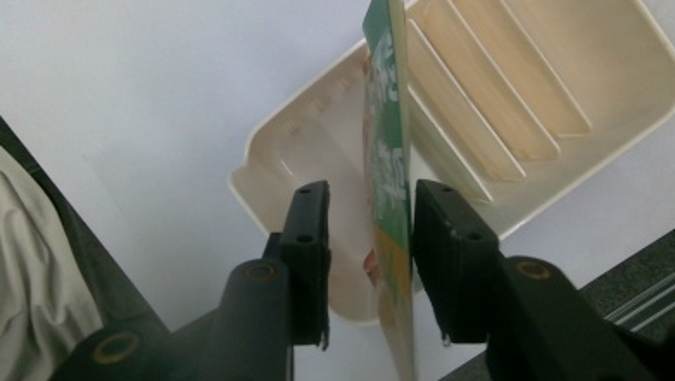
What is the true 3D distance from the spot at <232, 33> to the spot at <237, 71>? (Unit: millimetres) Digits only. 29
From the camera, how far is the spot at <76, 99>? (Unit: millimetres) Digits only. 309
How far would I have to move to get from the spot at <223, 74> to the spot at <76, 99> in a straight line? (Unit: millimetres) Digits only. 127
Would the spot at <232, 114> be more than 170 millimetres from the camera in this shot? yes
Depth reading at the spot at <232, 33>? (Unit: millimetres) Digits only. 293
